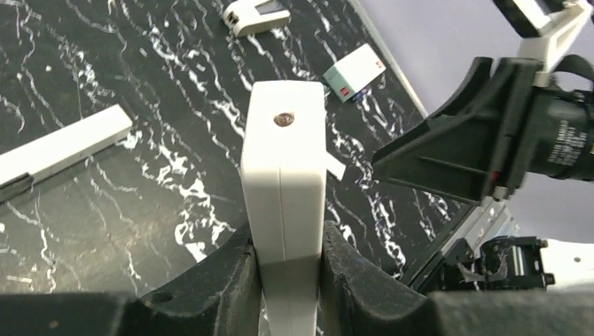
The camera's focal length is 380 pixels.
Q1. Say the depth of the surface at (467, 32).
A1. About 70 cm from the camera.

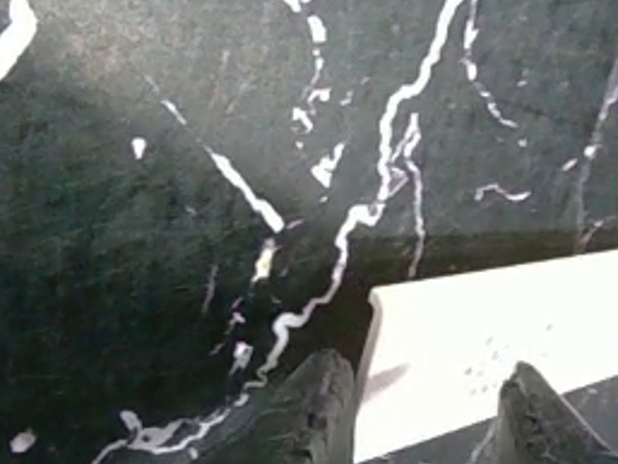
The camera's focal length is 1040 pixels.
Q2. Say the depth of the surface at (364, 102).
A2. About 14 cm from the camera.

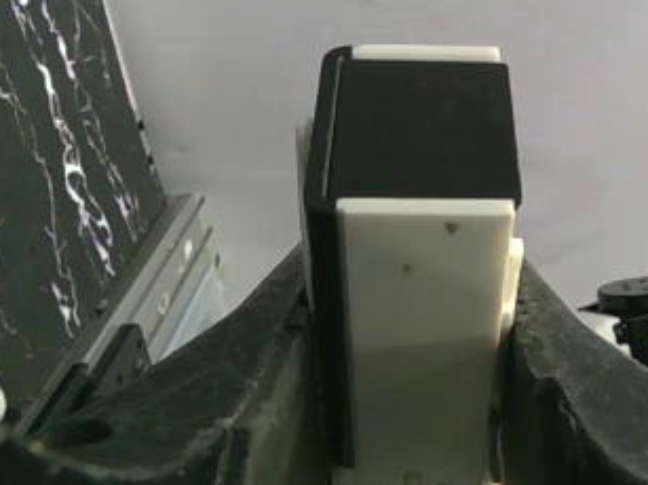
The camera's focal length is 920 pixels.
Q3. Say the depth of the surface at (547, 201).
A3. About 76 cm from the camera.

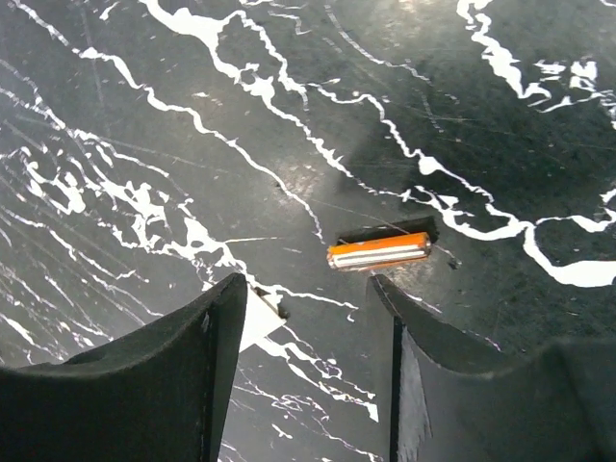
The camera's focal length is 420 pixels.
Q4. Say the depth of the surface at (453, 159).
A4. About 15 cm from the camera.

